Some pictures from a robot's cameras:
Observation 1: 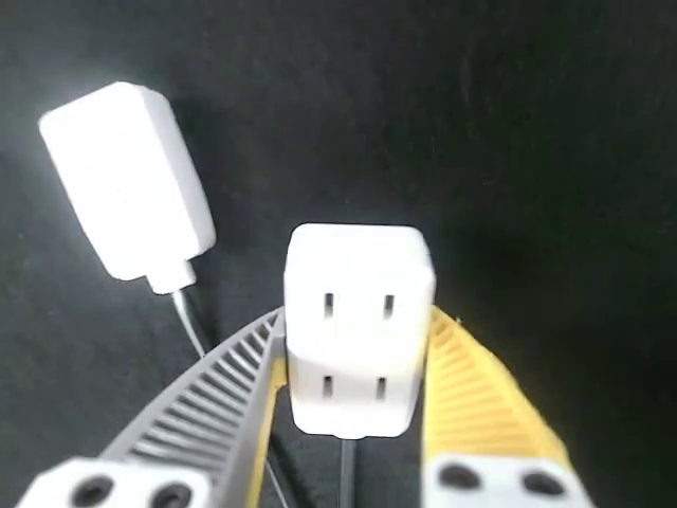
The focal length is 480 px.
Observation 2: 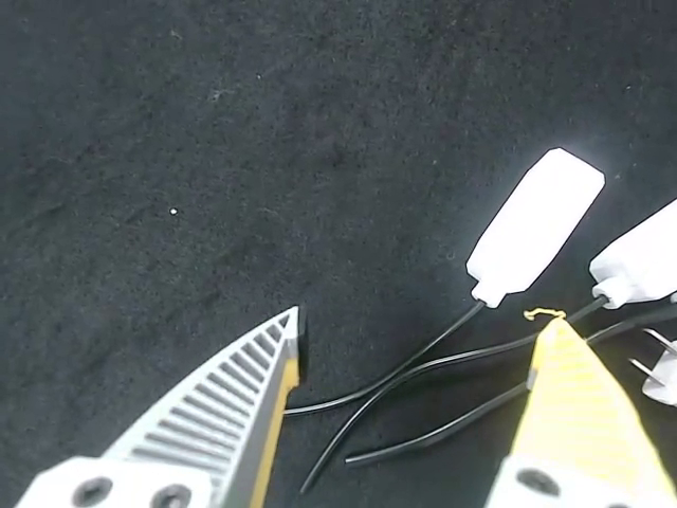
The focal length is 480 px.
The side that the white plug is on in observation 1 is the left.
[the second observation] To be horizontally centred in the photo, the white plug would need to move left.
